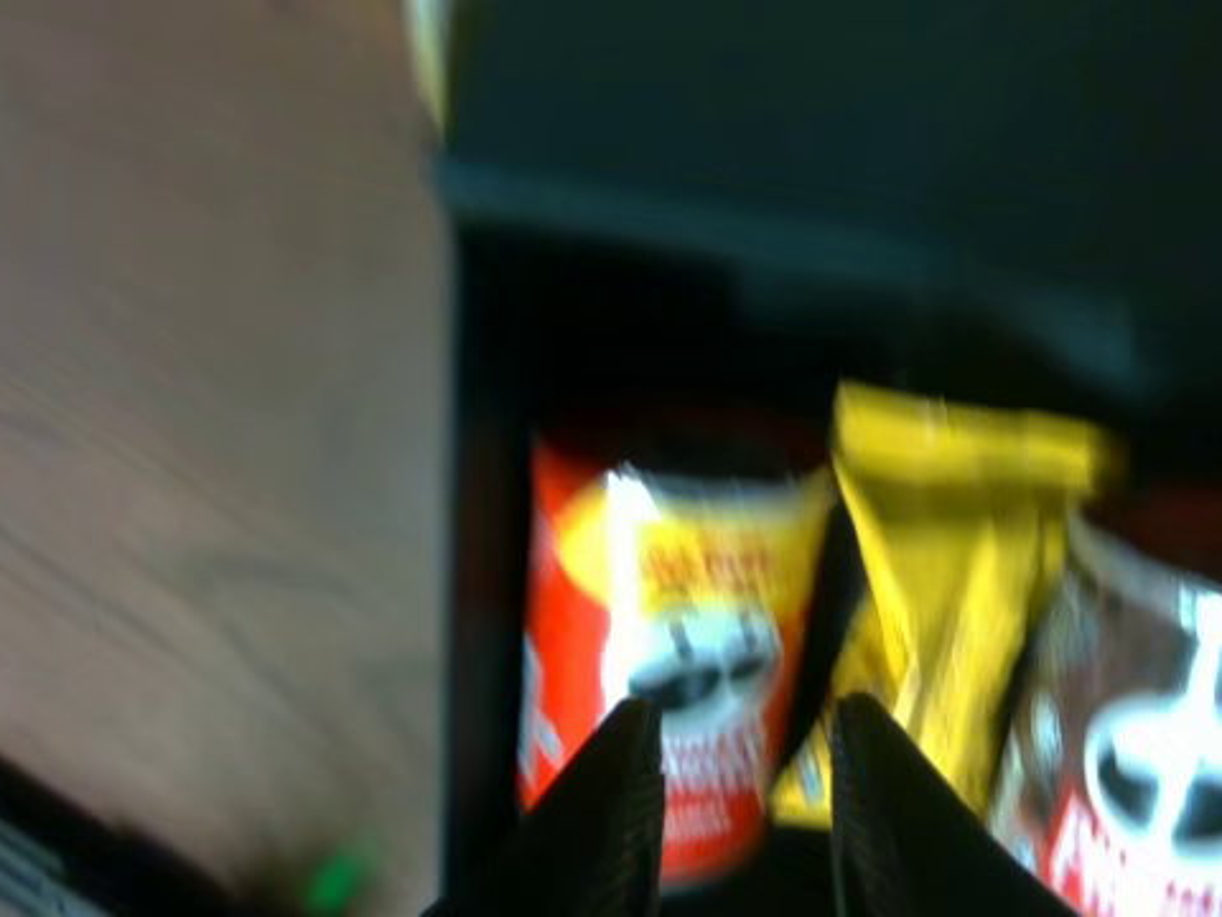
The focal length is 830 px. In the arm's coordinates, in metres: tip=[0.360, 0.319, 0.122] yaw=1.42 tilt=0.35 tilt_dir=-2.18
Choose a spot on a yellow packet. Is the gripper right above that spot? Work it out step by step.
Yellow packet: at (966, 480)
Spot straight below the gripper: (872, 507)
Gap right in the picture ≈ 0.018 m
Gap up in the picture ≈ 0.005 m
Picture right, in the arm's axes = (cos(yaw), sin(yaw)) = (cos(1.42), sin(1.42)) = (0.150, 0.989)
Picture up, in the arm's axes = (-sin(yaw), cos(yaw)) = (-0.989, 0.150)
Move = gap right × picture right + gap up × picture up = 0.018 × (0.150, 0.989) + 0.005 × (-0.989, 0.150) = (-0.002, 0.019) m
New position = tip + move = (0.360, 0.319) + (-0.002, 0.019) = (0.358, 0.338) m
Distance to move = √((-0.002)² + 0.019²) = 0.019 m
Lined up (within 0.02 m)? 0.019 < 0.02, so yes
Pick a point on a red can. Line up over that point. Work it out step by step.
Red can: at (683, 497)
Spot straight below the gripper: (872, 507)
Gap right in the picture ≈ -0.034 m
Gap up in the picture ≈ 0.006 m
Picture right, in the arm's axes = (cos(yaw), sin(yaw)) = (cos(1.42), sin(1.42)) = (0.150, 0.989)
Picture up, in the arm's axes = (-sin(yaw), cos(yaw)) = (-0.989, 0.150)
Move = gap right × picture right + gap up × picture up = -0.034 × (0.150, 0.989) + 0.006 × (-0.989, 0.150) = (-0.011, -0.033) m
New position = tip + move = (0.360, 0.319) + (-0.011, -0.033) = (0.349, 0.286) m
Distance to move = √((-0.011)² + (-0.033)²) = 0.035 m
Lined up already (within 0.02 m)? 0.035 ≥ 0.02, so no
